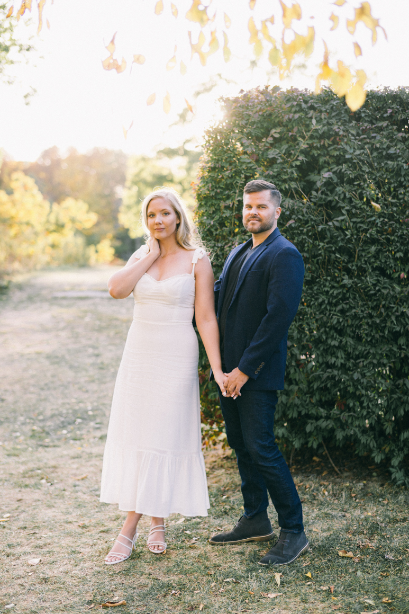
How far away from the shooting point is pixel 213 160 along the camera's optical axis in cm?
422

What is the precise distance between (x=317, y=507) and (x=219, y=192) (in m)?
2.67

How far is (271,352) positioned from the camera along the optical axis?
2896 millimetres

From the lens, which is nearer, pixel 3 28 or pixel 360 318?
pixel 360 318

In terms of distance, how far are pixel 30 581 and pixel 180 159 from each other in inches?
808

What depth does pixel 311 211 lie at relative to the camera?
397 centimetres

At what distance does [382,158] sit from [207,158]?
1.43 metres

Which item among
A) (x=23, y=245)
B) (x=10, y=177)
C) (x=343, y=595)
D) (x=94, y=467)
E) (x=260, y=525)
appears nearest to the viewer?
(x=343, y=595)

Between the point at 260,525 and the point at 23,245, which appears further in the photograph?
the point at 23,245

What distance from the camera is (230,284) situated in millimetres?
3209

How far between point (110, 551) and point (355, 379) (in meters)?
2.21

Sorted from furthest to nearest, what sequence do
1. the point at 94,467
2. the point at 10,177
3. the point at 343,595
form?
the point at 10,177 > the point at 94,467 > the point at 343,595

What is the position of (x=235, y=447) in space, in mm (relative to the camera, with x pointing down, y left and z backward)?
(929, -203, -3314)

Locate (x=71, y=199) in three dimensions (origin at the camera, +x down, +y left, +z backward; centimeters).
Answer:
(-560, 696, -2610)

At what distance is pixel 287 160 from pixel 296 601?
3066mm

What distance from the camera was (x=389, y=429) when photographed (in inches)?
158

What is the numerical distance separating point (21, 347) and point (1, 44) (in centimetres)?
530

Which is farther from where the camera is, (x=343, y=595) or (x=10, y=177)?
(x=10, y=177)

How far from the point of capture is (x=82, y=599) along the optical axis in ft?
9.35

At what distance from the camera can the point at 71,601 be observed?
2846 millimetres

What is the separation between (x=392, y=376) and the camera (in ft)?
13.5

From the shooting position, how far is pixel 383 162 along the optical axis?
12.7 feet

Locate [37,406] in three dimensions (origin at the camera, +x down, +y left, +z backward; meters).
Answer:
(1.36, 2.28, -6.81)
